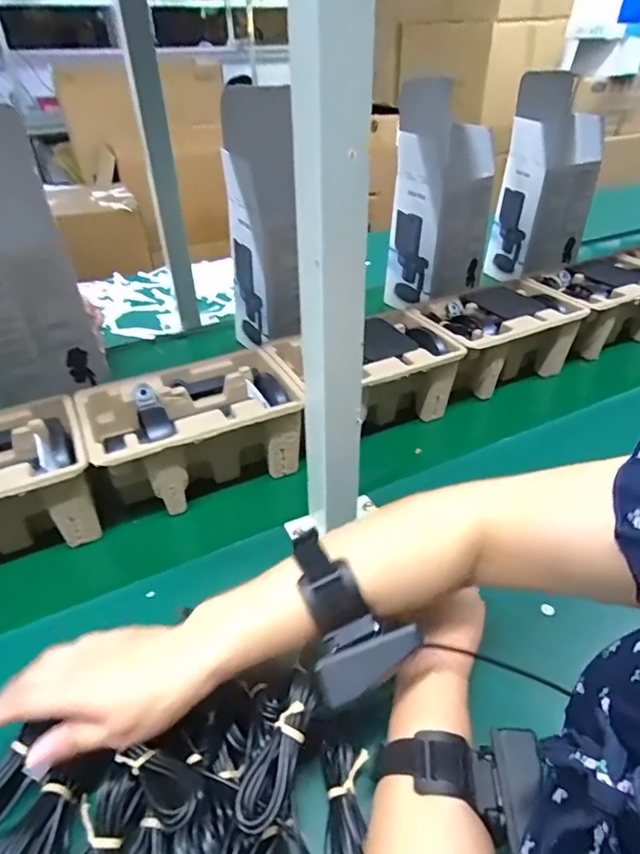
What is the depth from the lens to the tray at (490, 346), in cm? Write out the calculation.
Edge pixels: (412, 310), (589, 312)
Real span across the view ≈ 26.2 cm
Apparent span = √((589 - 412)² + (312 - 310)²) = 177 px
Focal length ≈ 510 px
Depth = focal length × real span / apparent span = 510 × 26.2 / 177 = 75.5 cm
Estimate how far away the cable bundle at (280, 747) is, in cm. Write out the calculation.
Edge pixels: (296, 672), (262, 835)
Real span across the view ≈ 10.2 cm
Apparent span = √((296 - 262)² + (835 - 672)²) = 167 px
Depth = focal length × real span / apparent span = 510 × 10.2 / 167 = 31.1 cm
